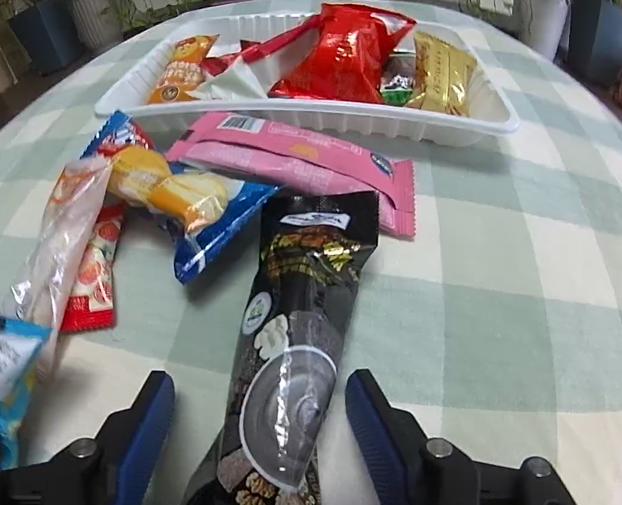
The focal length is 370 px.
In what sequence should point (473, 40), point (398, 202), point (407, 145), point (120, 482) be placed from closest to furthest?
point (120, 482)
point (398, 202)
point (407, 145)
point (473, 40)

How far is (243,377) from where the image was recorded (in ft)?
0.33

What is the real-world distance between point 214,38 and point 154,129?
146mm

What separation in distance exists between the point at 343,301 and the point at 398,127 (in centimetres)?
12.2

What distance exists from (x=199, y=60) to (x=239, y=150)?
162mm

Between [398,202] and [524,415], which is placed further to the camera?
[398,202]

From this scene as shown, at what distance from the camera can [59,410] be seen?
0.12 metres

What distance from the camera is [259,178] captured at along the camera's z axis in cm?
15.8

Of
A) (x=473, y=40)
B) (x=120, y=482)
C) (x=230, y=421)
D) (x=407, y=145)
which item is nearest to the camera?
(x=120, y=482)

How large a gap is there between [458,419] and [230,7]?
0.54 meters

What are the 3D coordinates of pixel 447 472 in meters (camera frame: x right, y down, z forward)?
(0.032, 0.046, 0.065)

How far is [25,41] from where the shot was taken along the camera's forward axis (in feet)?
4.97

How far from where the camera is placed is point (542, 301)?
142 millimetres

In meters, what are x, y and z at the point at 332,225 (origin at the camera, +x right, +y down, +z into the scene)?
(0.008, -0.010, 0.137)

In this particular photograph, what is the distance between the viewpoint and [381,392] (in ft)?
0.32

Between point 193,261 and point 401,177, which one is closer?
point 193,261

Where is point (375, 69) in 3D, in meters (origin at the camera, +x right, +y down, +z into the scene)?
(0.047, -0.124, 0.222)

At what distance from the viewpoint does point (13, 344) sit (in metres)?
0.09

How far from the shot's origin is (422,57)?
0.706ft

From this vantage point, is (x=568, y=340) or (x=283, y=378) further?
(x=568, y=340)

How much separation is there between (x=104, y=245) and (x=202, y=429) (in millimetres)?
100

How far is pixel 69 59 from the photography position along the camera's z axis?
1749 mm

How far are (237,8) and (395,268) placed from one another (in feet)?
1.50
